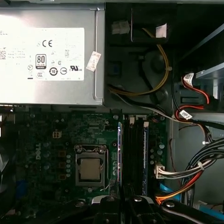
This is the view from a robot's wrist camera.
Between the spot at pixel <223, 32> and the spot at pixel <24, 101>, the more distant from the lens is the spot at pixel <223, 32>.
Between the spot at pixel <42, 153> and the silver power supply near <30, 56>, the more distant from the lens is the spot at pixel <42, 153>.
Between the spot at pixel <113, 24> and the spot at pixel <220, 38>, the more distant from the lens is the spot at pixel <113, 24>.
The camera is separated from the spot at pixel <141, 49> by 30.0 cm.
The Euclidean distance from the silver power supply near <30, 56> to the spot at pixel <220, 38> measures 17.5 cm.
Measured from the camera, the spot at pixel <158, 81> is 30.0 cm away.
